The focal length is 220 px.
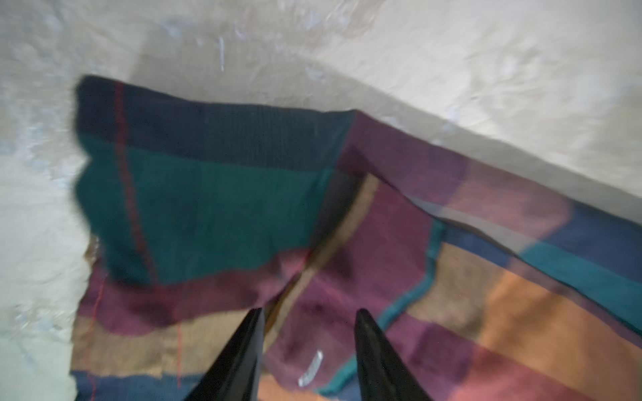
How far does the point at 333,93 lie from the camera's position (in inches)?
3.81

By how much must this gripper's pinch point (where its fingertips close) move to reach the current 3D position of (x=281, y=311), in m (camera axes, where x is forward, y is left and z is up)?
(0.009, 0.012, 0.000)

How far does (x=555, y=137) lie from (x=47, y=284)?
260 mm

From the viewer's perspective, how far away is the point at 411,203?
94 mm

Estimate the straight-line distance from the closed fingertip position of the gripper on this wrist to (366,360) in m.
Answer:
0.026

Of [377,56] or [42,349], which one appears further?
[42,349]

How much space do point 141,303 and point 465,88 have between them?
0.169 m

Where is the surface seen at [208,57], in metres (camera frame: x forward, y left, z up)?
(0.092, 0.041, 0.052)

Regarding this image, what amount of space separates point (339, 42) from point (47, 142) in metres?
0.132

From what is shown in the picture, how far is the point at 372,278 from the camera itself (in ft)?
0.309

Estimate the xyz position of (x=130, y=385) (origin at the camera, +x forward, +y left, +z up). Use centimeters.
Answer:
(12.4, 9.8, -9.9)

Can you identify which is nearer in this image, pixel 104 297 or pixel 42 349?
pixel 104 297

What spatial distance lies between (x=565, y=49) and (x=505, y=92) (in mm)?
28

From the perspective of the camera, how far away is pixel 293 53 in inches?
3.63

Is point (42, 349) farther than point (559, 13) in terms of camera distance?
Yes

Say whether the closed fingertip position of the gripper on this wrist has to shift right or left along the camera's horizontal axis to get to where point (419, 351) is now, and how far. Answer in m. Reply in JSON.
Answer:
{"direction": "right", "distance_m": 0.053}

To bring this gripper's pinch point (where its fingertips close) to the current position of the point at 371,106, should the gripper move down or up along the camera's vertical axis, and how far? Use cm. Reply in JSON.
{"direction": "up", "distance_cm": 8.7}

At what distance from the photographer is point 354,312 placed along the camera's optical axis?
0.330 feet

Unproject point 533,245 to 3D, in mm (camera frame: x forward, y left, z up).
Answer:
(103, -103, -22)

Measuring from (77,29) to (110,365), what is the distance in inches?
5.66

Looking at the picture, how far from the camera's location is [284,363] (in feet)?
0.341

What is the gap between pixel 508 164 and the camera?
10.8 cm

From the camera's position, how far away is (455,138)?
4.08 inches

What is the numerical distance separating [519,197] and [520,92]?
44 mm

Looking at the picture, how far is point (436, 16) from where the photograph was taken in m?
0.091
